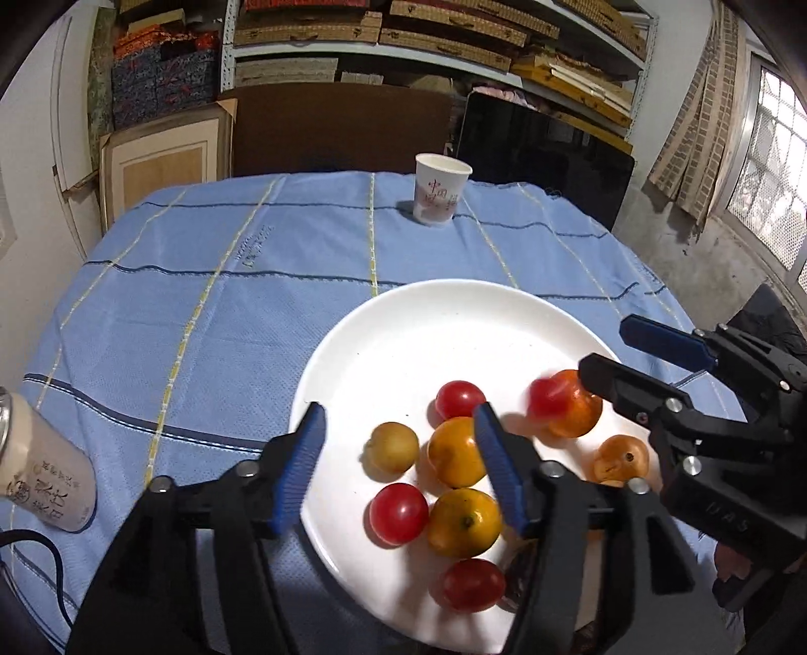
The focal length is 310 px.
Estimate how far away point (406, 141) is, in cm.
103.7
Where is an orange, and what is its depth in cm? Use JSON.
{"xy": [575, 411], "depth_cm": 16.8}
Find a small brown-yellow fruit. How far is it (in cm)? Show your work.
Pixel: (392, 447)
Edges: (370, 437), (416, 461)
Span in the image = √((416 − 370)² + (461 − 437)²) = 52 px
Real span ≈ 2.7 cm
Distance = focal length × real span ÷ span in the image = 310 × 2.7 ÷ 52 = 16.1 cm
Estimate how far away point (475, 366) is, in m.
0.22
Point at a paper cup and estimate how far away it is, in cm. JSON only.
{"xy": [442, 197], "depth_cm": 35.3}
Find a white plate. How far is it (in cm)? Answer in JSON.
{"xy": [429, 323], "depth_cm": 22.8}
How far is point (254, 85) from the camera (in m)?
0.77
